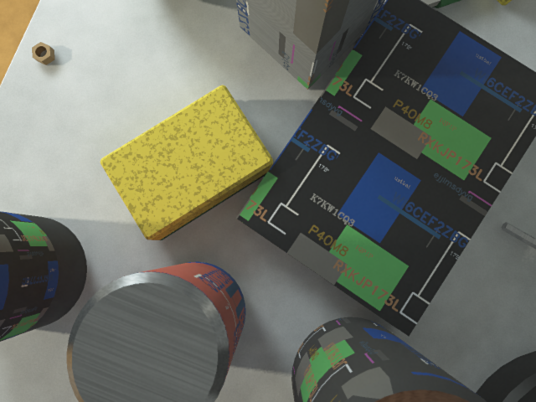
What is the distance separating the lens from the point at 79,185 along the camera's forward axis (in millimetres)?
301

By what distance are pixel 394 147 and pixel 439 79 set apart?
56 millimetres

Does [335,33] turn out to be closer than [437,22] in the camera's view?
Yes

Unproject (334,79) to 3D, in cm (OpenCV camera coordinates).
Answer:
(4.4, -8.1, 28.4)

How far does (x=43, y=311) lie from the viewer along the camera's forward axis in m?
0.25

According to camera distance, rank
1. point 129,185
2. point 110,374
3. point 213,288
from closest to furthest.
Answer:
point 110,374, point 213,288, point 129,185

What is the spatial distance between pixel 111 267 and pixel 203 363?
15.1 cm

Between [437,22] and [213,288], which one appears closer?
[213,288]

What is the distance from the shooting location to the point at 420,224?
273mm

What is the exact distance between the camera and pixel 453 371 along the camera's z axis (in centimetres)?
28.5

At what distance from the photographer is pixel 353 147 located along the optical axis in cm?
27.9

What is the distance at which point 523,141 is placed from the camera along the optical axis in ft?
0.91

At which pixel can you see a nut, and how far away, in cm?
(39,49), 30.8 cm

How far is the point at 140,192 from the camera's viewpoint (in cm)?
26.9

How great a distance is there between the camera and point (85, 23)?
1.027ft

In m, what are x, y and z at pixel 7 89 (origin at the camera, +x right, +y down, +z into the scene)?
(-0.187, -0.080, 0.308)

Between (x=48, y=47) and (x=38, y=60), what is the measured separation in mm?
12

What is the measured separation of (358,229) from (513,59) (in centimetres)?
15.4
